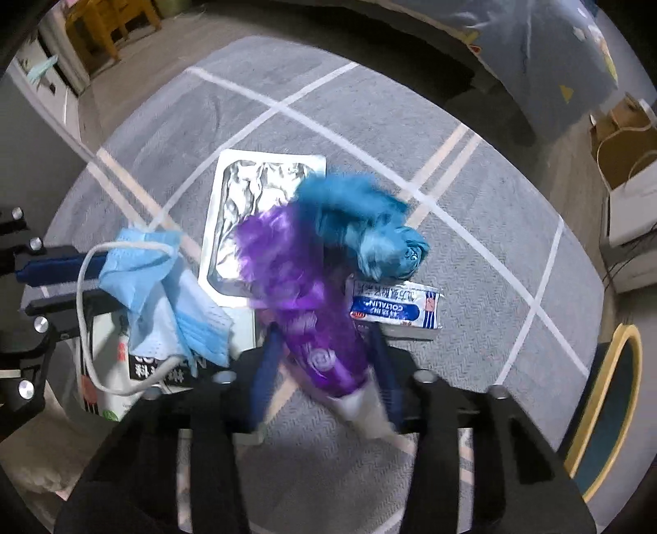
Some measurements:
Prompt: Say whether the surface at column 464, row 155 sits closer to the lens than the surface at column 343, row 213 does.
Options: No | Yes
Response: No

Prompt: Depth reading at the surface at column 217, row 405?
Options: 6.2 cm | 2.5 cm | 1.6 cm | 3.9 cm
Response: 6.2 cm

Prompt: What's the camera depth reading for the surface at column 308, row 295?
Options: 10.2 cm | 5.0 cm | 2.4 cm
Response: 10.2 cm

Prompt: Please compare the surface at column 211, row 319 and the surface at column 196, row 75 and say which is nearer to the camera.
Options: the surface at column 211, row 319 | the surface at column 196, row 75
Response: the surface at column 211, row 319

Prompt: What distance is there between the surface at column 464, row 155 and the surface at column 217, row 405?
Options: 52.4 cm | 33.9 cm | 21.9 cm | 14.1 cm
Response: 21.9 cm

